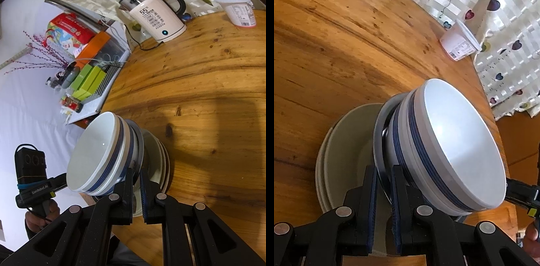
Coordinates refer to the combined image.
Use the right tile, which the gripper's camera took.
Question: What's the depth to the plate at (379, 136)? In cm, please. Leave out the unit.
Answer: 14.2

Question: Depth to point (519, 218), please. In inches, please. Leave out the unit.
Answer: 38.4

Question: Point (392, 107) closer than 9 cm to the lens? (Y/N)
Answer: N.

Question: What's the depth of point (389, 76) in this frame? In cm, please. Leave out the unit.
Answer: 29.3

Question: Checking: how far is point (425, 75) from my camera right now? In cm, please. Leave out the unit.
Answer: 38.2

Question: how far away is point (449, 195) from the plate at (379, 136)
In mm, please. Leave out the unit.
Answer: 63

